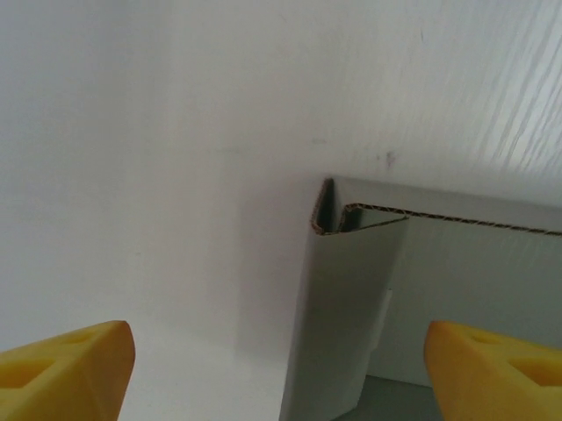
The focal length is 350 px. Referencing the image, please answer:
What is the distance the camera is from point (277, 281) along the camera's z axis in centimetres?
15.9

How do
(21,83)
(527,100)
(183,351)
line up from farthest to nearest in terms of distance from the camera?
(183,351) > (21,83) > (527,100)

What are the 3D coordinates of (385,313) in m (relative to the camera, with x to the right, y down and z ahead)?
(0.049, 0.047, 0.155)

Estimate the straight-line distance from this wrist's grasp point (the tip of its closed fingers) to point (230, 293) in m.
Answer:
0.076

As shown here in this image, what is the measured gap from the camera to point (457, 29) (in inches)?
4.41

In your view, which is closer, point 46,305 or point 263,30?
point 263,30

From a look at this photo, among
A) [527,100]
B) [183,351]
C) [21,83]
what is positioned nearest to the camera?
[527,100]

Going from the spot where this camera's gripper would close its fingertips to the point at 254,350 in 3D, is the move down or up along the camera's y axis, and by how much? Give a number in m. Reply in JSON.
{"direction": "down", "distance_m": 0.038}

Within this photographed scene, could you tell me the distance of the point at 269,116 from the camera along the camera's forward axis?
131 mm

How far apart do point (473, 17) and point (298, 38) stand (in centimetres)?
5.7

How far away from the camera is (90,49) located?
131 millimetres

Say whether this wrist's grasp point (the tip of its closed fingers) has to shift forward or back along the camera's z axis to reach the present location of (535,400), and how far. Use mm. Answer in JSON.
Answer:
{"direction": "back", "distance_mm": 36}

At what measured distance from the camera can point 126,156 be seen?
146mm

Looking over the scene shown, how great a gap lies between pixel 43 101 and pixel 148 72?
0.163ft

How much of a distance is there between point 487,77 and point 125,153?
14.1 centimetres

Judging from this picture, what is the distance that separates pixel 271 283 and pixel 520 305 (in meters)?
0.107

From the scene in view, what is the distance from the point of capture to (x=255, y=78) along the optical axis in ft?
0.416

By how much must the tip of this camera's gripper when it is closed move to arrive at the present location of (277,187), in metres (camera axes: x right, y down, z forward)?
(-0.002, -0.044, 0.049)

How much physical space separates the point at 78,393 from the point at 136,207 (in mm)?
96

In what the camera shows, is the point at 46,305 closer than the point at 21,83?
No

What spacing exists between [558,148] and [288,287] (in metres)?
0.117

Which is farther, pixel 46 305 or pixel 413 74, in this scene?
pixel 46 305

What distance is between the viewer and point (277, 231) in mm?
149

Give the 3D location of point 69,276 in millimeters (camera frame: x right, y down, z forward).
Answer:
(-107, 34, 176)

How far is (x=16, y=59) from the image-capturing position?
136 millimetres

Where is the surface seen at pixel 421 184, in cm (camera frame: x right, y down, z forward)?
(5.5, -1.0, 13.3)

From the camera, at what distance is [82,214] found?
160 mm
